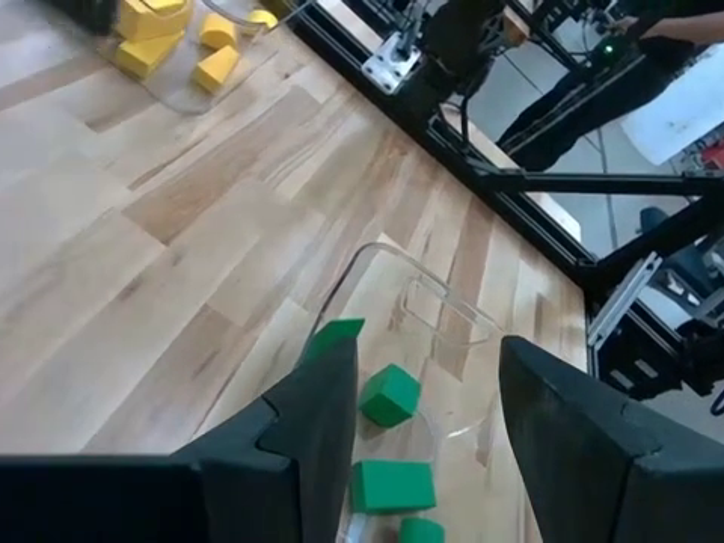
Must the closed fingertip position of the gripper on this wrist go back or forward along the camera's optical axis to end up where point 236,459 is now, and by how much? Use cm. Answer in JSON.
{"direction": "back", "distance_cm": 5.1}

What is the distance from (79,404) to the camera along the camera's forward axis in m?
0.260

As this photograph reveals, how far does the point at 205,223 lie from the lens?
1.220 ft

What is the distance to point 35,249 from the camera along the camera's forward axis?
0.950ft

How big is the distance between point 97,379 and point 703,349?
0.820 m

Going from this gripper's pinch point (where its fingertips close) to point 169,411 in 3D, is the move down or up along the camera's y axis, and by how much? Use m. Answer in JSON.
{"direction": "down", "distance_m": 0.060}

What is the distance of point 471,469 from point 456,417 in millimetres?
44

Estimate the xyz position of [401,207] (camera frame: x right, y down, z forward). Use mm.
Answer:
(45, -70, 537)

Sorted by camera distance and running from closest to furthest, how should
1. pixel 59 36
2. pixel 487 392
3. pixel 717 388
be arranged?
pixel 59 36
pixel 487 392
pixel 717 388

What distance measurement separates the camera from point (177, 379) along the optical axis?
29.6 cm

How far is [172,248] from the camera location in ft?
1.125

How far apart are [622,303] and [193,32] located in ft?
1.972

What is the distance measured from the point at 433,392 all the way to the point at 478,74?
376 mm

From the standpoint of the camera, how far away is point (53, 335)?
271mm

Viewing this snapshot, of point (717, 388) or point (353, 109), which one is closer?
point (353, 109)

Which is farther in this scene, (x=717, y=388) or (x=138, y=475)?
(x=717, y=388)

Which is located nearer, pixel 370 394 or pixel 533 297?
pixel 370 394

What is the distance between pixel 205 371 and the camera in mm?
308

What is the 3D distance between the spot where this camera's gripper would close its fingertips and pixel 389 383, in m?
0.250

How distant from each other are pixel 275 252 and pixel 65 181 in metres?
0.148

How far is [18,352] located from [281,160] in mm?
269

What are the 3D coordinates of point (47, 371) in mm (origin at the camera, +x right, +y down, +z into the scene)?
(-162, 52, 260)

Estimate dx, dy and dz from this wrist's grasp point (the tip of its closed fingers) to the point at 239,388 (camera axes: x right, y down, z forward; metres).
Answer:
(-0.094, 0.055, 0.207)

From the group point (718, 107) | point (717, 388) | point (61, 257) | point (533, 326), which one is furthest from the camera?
point (718, 107)

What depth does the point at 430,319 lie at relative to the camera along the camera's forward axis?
46.4 cm

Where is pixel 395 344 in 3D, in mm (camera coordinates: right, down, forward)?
(30, 63, 419)

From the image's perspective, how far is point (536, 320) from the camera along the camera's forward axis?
57.4 centimetres
